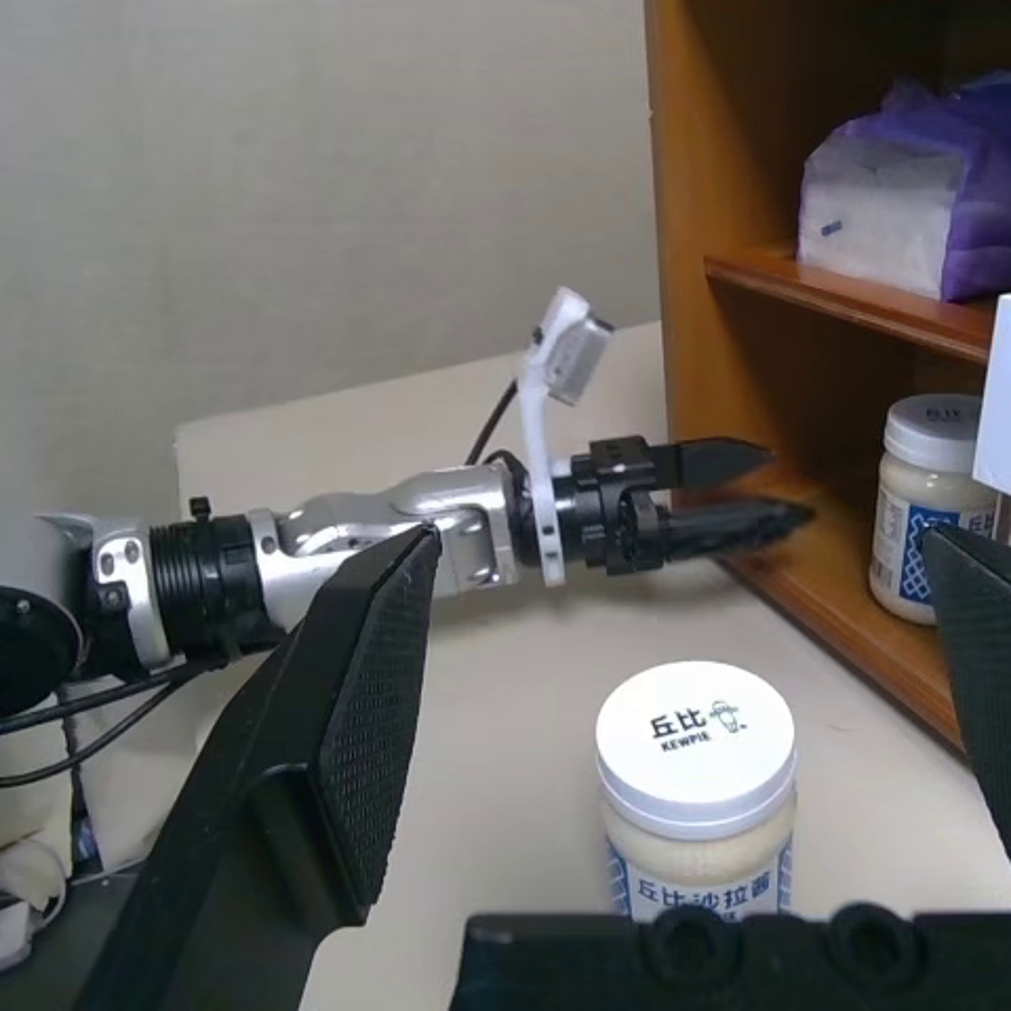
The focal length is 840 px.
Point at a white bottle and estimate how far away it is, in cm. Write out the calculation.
Location: (696, 738)
Opposite edges: (602, 793), (791, 789)
Apparent span = sqrt((791 - 602)^2 + (793 - 789)^2) = 189 px
True span ≈ 5.0 cm
Distance from the camera = focal length * true span / apparent span = 840 * 5.0 / 189 = 22.2 cm
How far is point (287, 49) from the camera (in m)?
0.897
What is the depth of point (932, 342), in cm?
29.3
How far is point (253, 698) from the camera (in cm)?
7.4
